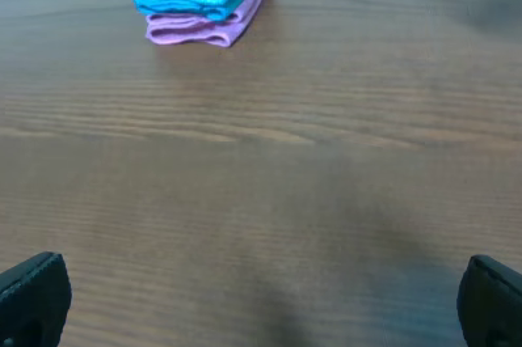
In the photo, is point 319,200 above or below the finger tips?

above

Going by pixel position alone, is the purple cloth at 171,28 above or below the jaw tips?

above

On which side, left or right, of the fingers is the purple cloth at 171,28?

left

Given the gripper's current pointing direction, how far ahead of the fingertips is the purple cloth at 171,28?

~38 cm

